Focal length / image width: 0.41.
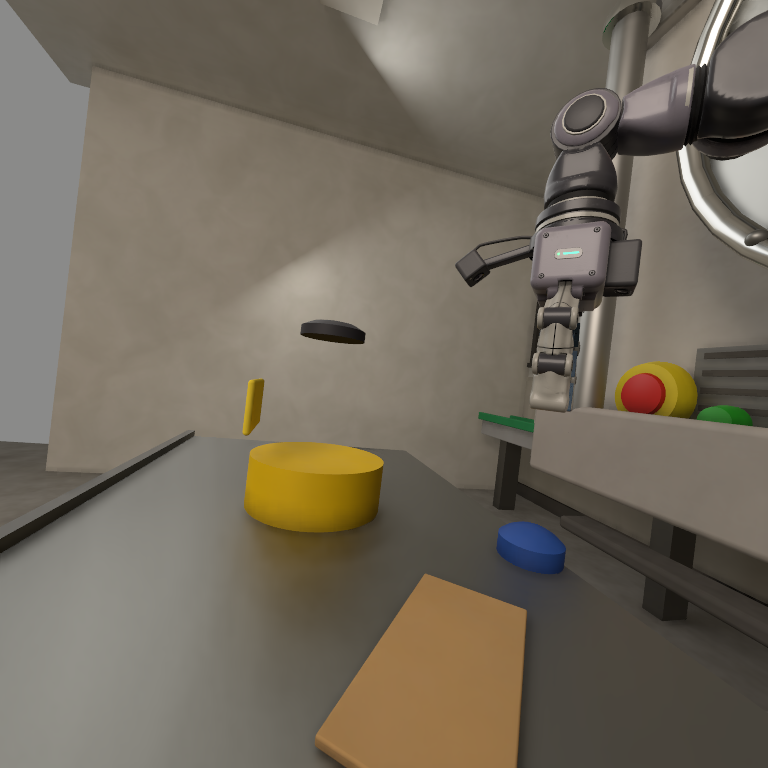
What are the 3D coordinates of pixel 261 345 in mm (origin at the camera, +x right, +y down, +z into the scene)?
(-1093, -344, 3029)

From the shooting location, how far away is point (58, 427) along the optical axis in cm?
267.9

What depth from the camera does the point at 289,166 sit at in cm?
303.9

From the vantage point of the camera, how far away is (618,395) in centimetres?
98.2

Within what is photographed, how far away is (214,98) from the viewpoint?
284.4cm

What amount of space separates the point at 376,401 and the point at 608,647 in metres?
2.976

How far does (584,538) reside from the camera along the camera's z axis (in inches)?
29.78

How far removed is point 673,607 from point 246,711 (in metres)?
2.279

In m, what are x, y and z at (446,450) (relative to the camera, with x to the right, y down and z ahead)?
(0.645, 0.686, 3.501)

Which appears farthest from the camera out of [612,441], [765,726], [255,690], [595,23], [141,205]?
[141,205]

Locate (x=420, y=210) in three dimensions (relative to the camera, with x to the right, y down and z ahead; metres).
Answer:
(0.360, -1.713, 3.351)

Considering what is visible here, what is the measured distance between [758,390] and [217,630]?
107.3 centimetres

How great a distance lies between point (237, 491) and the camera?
650mm

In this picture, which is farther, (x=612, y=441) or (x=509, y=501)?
(x=509, y=501)

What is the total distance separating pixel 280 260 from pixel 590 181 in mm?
3134

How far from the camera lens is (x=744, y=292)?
0.804m

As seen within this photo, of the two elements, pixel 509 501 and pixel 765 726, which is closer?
pixel 765 726

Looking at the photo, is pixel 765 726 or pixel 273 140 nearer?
pixel 765 726

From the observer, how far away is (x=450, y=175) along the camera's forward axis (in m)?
3.417

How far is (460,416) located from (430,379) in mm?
511

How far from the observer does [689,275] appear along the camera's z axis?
92.5 centimetres

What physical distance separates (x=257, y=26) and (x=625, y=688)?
337.3 centimetres

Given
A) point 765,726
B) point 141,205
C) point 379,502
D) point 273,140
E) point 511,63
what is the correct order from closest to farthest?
point 765,726
point 379,502
point 511,63
point 141,205
point 273,140
